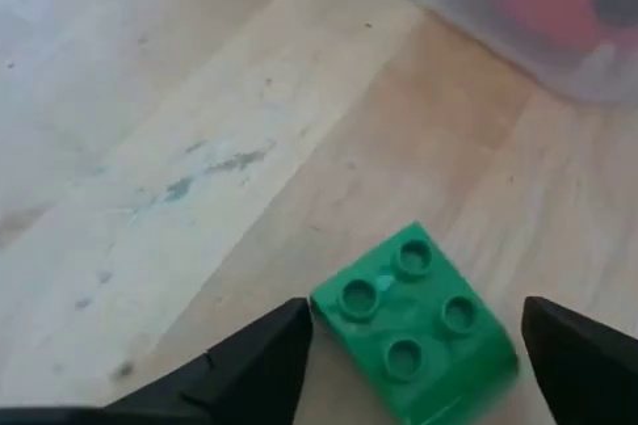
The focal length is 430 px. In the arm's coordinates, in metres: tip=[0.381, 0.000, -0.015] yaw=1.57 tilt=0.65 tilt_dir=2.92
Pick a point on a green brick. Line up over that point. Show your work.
Green brick: at (415, 333)
Where the gripper would land: (411, 311)
Offset right in the picture ≈ -0.004 m
Offset up in the picture ≈ -0.006 m
Picture right, in the arm's axes = (cos(yaw), sin(yaw)) = (cos(1.57), sin(1.57)) = (0.001, 1.000)
Picture up, in the arm's axes = (-sin(yaw), cos(yaw)) = (-1.000, 0.001)
Move = offset right · picture right + offset up · picture up = -0.004 · (0.001, 1.000) + (-0.006) · (-1.000, 0.001) = (0.006, -0.004) m
Goal = tip + move = (0.381, 0.000) + (0.006, -0.004) = (0.387, -0.004) m
Length of the move = √(0.006² + (-0.004)²) = 0.007 m
Already lined up (within 0.02 m)? 0.007 < 0.02, so yes
